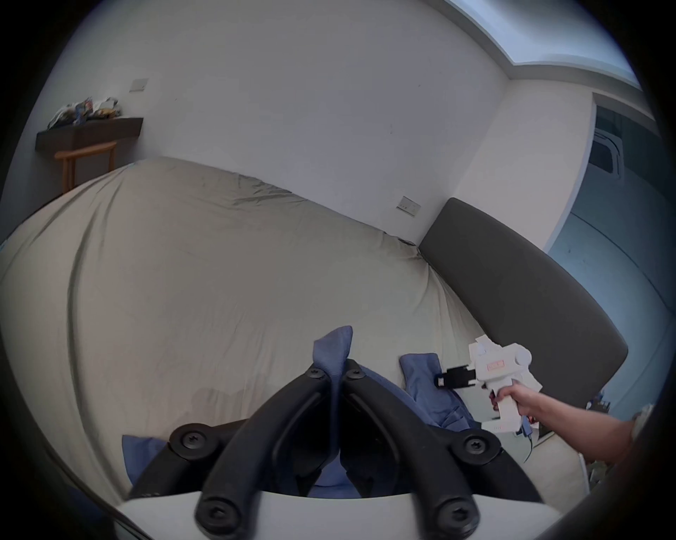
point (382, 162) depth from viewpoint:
1129 mm
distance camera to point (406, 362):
424 mm
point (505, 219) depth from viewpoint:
875 mm
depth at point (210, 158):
930 mm
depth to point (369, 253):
912 mm
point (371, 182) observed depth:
1197 mm
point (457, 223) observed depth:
1156 mm
